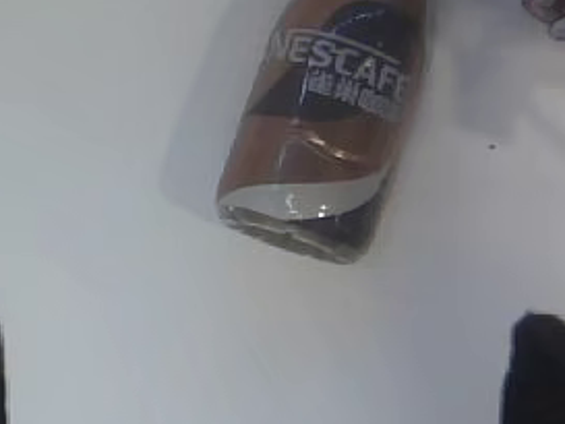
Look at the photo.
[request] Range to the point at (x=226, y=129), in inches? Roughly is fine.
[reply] Somewhere near 16 in.
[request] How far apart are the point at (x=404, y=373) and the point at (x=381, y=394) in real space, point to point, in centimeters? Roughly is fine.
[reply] Approximately 1 cm.
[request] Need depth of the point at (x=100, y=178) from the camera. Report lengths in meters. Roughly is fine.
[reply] The point at (x=100, y=178) sits about 0.40 m away.
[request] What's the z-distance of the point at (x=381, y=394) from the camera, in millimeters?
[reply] Around 396 mm.
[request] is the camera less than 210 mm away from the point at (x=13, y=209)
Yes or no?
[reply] no
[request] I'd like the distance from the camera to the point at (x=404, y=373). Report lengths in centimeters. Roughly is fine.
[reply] Its depth is about 40 cm.
